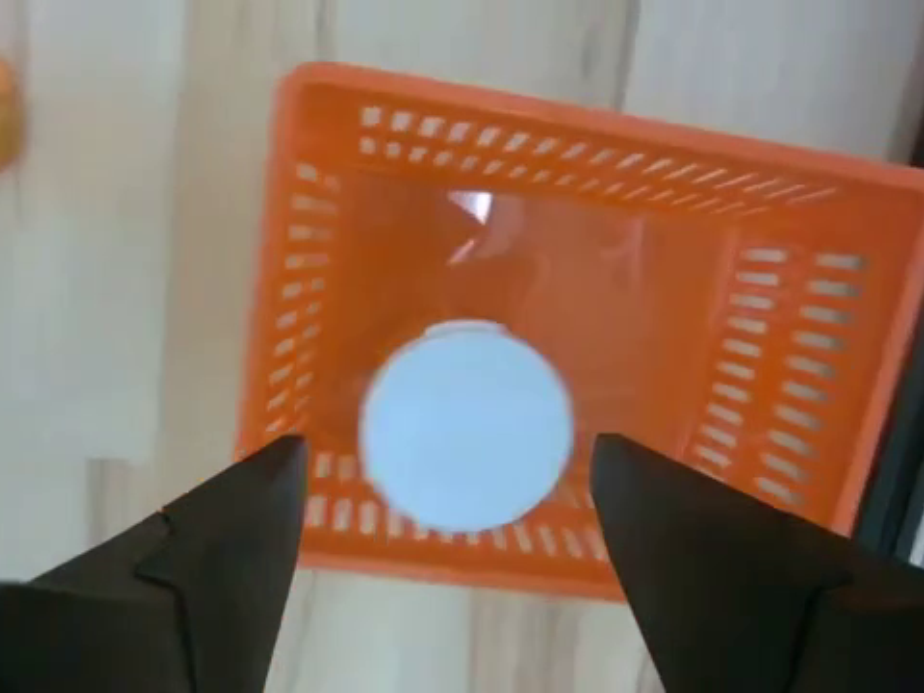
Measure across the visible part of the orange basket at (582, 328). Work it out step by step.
Physical span: about 15.8 cm
Opposite edges: (257, 303), (885, 411)
Apparent span = sqrt((885 - 257)^2 + (411 - 303)^2) = 637 px
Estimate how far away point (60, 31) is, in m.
0.17
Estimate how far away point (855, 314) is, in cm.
16.1
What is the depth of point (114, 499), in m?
0.20
